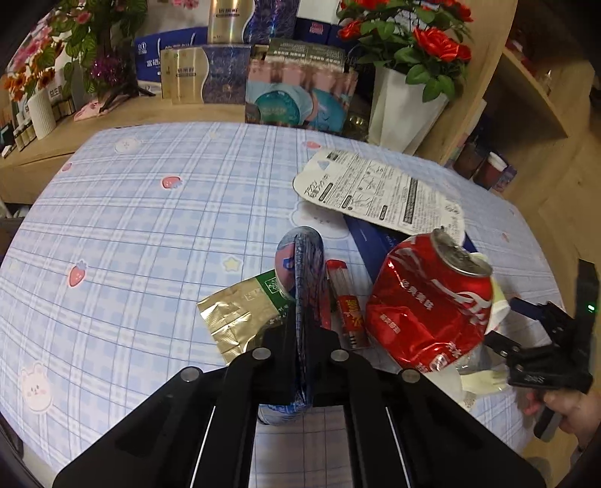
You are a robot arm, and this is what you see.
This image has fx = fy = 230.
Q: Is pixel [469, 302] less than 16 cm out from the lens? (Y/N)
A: Y
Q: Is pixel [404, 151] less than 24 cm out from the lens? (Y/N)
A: N
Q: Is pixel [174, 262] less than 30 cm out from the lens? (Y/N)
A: Y
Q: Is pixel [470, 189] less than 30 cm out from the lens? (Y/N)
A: N
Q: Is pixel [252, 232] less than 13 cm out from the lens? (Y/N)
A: N
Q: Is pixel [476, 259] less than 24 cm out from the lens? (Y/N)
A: Y
